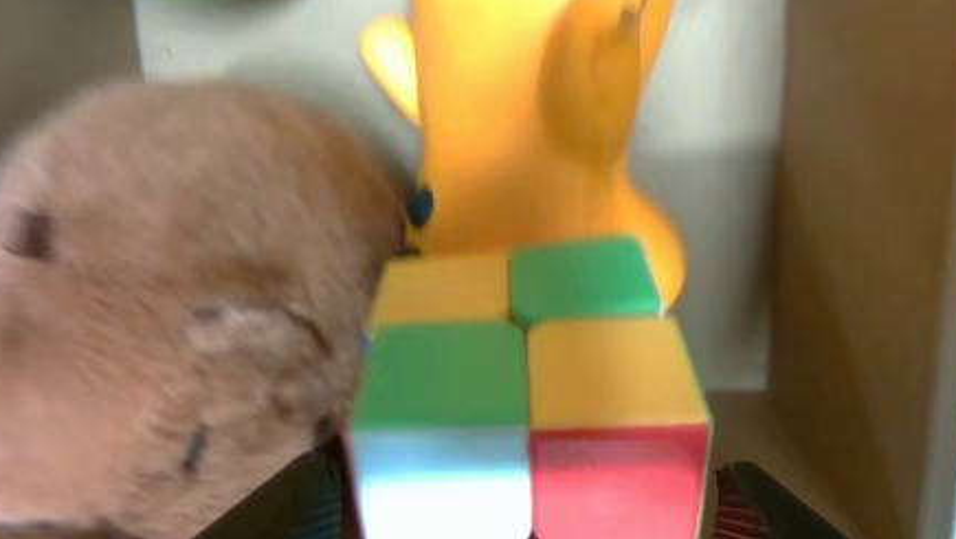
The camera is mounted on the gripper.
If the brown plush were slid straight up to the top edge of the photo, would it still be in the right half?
No.
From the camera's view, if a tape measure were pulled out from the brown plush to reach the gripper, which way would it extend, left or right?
Right.
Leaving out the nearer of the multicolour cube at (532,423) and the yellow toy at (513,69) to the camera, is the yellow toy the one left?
Yes.
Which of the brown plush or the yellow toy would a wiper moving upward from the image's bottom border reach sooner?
The brown plush.
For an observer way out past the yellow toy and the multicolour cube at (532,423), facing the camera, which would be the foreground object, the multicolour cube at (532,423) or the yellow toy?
The yellow toy.
